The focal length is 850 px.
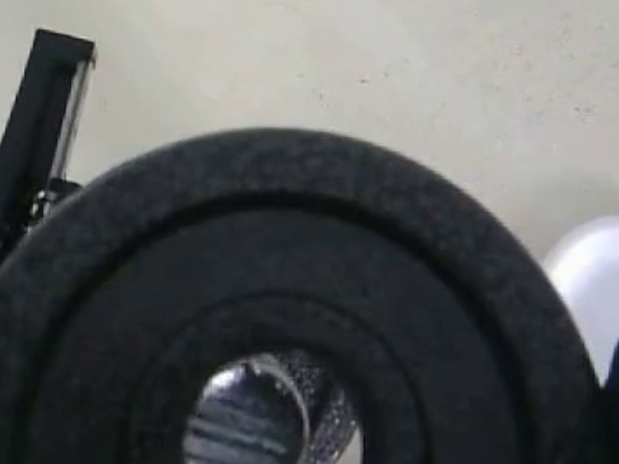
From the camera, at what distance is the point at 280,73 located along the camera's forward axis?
498 mm

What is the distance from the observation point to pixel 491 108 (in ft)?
1.384

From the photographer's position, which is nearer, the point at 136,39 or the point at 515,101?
the point at 515,101

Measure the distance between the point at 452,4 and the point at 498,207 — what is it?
0.118 m

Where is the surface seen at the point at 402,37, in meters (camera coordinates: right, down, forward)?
(0.051, -0.106, 0.461)

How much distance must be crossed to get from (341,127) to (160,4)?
0.187m

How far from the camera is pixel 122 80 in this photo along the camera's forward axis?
56.7 cm

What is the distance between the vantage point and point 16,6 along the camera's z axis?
0.657m

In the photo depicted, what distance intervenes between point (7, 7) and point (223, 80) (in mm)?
248

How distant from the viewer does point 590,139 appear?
0.392m

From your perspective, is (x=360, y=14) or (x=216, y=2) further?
(x=216, y=2)

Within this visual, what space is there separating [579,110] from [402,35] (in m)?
0.110

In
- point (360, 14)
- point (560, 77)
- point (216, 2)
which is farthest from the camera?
point (216, 2)

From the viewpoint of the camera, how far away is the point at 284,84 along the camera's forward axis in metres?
0.494

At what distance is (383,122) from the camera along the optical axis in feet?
1.482

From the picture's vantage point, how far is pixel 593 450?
10.8cm

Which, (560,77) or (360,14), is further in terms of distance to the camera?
(360,14)

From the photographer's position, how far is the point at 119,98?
564 millimetres

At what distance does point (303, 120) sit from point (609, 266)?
0.187 metres

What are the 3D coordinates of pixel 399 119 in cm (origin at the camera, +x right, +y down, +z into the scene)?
(4.7, -5.9, 44.7)

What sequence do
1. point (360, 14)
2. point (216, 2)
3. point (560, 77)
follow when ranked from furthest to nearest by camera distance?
point (216, 2) > point (360, 14) > point (560, 77)

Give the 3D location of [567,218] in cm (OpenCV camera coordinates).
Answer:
(11.5, -0.7, 38.8)

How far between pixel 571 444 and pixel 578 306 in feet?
0.912
